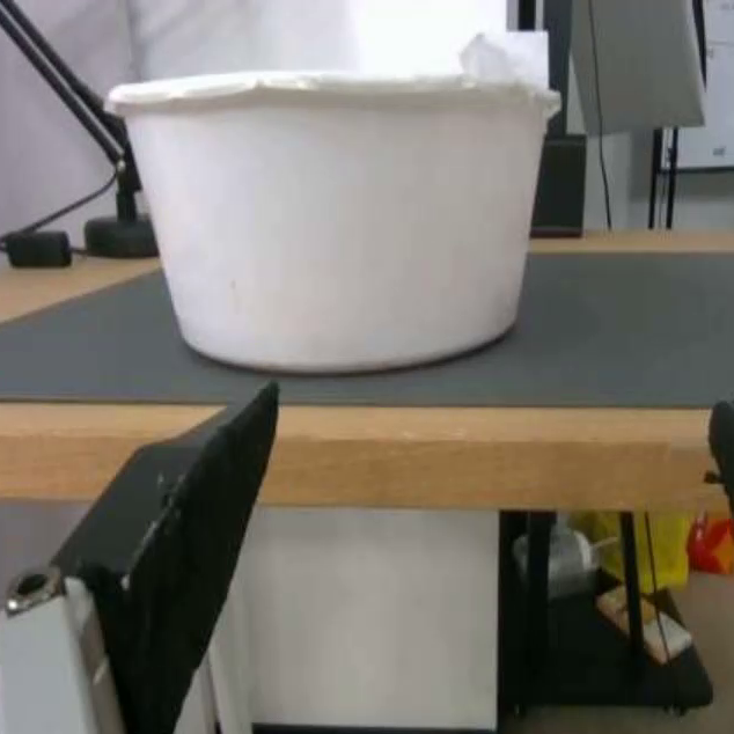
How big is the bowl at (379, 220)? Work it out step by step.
Physical size ≈ 19.4 cm
Edges: (153, 223), (531, 219)
Size in pixels = √((531 - 153)² + (223 - 219)²) = 378 px
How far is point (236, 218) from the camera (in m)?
0.247
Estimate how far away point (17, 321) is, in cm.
37.1
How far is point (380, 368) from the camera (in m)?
0.291
